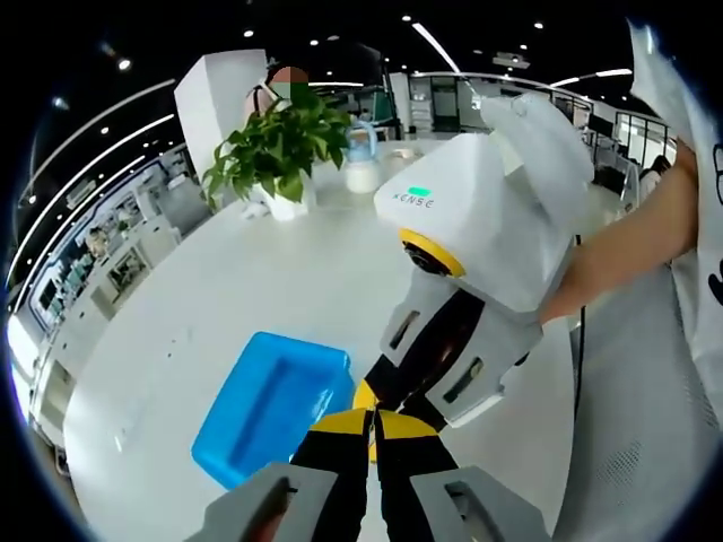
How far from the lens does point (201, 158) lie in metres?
2.139

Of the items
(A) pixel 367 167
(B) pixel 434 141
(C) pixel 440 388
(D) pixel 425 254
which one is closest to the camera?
(D) pixel 425 254

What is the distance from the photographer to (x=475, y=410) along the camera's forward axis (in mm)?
99

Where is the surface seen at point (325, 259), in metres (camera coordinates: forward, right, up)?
(0.422, -0.089, 0.062)

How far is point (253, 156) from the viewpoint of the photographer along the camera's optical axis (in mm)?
412

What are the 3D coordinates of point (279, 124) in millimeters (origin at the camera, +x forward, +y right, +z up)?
(374, -198, 350)

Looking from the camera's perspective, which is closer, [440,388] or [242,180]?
[440,388]

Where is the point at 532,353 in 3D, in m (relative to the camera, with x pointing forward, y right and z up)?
(0.229, 0.184, -0.070)

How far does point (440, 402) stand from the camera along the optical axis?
11.0cm

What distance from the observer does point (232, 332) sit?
0.325 meters

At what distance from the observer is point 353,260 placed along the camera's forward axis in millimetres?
408

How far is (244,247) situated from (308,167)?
0.252 meters

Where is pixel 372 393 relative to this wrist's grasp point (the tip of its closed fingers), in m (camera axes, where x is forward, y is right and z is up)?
(0.023, -0.005, -0.003)

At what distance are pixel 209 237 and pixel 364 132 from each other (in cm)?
59.7

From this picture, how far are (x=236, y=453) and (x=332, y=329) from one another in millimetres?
201

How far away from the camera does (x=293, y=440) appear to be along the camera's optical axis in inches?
7.87

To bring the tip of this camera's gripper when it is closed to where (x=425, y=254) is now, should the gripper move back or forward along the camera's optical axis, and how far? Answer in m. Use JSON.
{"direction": "back", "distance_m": 0.037}

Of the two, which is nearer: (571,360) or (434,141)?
(571,360)

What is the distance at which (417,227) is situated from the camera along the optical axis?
0.071m

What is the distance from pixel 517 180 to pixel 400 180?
41 mm

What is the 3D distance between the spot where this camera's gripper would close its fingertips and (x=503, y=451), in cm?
15.5

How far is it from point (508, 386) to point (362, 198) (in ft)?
1.850

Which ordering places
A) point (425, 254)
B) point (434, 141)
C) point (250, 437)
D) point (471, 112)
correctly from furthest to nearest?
1. point (471, 112)
2. point (434, 141)
3. point (250, 437)
4. point (425, 254)

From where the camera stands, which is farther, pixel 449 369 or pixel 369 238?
pixel 369 238

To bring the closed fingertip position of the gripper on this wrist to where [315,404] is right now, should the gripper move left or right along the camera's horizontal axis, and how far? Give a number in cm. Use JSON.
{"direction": "left", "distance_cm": 6.7}

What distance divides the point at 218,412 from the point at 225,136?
3048 millimetres

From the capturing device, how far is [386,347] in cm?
14.4
